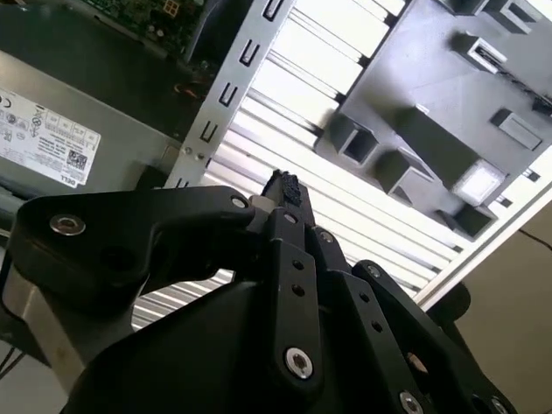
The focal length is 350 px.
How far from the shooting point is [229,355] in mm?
66

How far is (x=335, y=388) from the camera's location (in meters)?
0.069

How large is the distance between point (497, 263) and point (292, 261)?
1.746 m

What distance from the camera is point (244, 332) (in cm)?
7.3

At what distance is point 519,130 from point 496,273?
58.02 inches

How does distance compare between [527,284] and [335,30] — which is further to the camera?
[527,284]

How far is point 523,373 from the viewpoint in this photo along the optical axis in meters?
1.970

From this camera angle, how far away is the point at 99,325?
0.065 meters

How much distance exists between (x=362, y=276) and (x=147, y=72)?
23.1 cm

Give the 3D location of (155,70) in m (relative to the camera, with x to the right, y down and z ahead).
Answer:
(-0.096, -0.108, 0.273)

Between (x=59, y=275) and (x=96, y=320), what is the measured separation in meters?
0.011

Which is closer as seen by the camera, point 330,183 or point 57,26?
point 57,26

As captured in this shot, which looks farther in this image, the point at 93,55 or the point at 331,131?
the point at 331,131

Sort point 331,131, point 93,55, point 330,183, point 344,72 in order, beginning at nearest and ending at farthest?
point 93,55 → point 344,72 → point 331,131 → point 330,183

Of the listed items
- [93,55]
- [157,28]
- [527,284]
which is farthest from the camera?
[527,284]

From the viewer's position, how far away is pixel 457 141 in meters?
0.257

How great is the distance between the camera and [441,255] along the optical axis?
0.446 meters

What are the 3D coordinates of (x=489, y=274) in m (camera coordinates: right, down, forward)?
(0.967, 0.305, 1.555)

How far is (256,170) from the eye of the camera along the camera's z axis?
37.7cm

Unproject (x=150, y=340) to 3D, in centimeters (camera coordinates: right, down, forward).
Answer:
(-2.2, 2.4, 6.1)

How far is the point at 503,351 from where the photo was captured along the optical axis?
1.861m

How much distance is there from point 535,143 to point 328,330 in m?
0.380

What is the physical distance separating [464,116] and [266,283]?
0.339 meters
